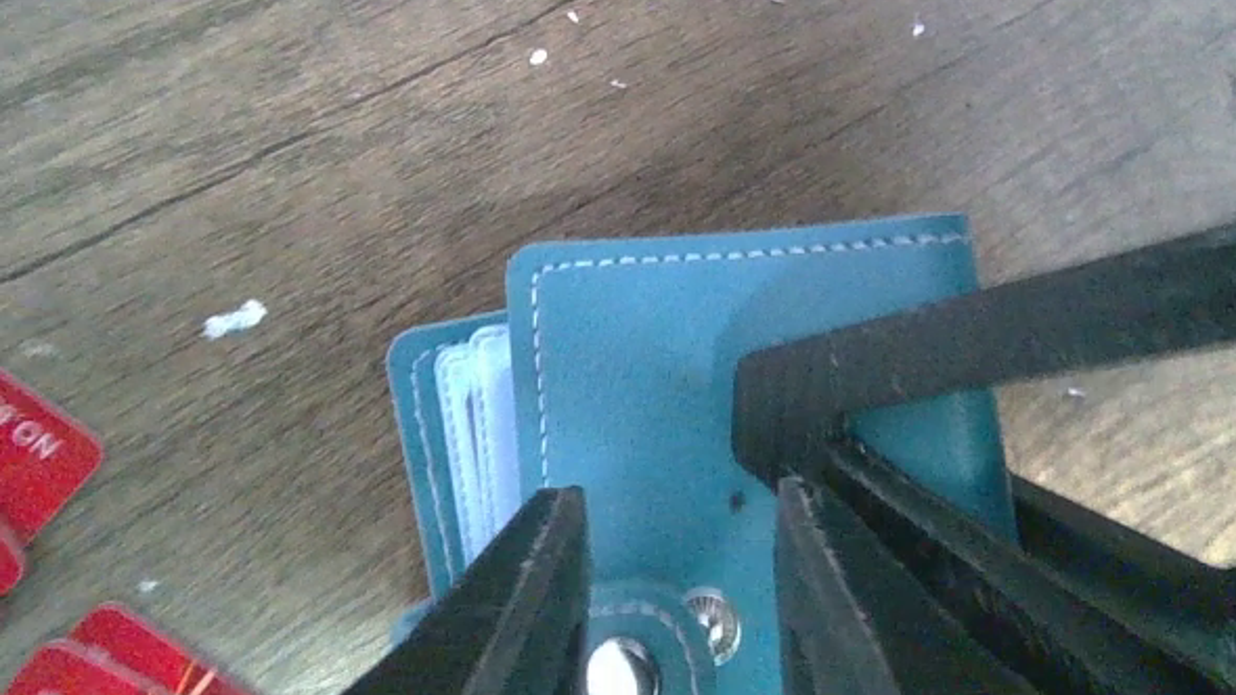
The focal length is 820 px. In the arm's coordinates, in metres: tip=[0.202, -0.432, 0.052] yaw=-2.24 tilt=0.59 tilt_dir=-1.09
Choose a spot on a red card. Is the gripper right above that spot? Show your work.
Red card: at (49, 453)
Where the gripper would land: (655, 507)
Offset right in the picture ~ -0.080 m
Offset up in the picture ~ 0.007 m
Picture right, in the arm's axes = (cos(yaw), sin(yaw)) = (cos(-2.24), sin(-2.24)) = (-0.620, -0.784)
Picture up, in the arm's axes = (-sin(yaw), cos(yaw)) = (0.784, -0.620)
Move = offset right * picture right + offset up * picture up = -0.080 * (-0.620, -0.784) + 0.007 * (0.784, -0.620) = (0.055, 0.058) m
Target = tip + move = (0.202, -0.432) + (0.055, 0.058) = (0.257, -0.374) m
Distance to move = sqrt(0.055**2 + 0.058**2) = 0.080 m
Lined up (within 0.02 m)? 0.080 >= 0.02, so no
